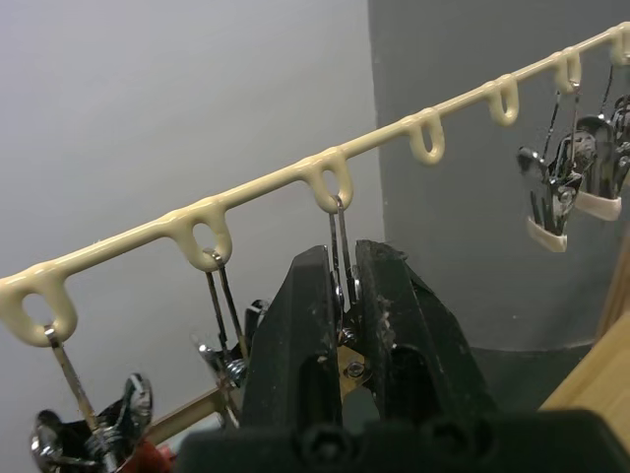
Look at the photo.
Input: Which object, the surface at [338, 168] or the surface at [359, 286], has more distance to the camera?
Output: The surface at [338, 168] is the more distant one.
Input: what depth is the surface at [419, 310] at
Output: Looks like 70 millimeters.
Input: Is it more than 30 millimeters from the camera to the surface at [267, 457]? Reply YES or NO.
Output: YES
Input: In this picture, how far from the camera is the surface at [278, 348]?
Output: It's roughly 67 millimeters from the lens.
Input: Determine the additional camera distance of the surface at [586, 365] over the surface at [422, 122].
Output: Roughly 182 millimeters farther from the camera.
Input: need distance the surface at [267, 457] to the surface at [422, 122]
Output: Roughly 124 millimeters.
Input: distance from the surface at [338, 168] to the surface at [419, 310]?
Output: roughly 65 millimeters
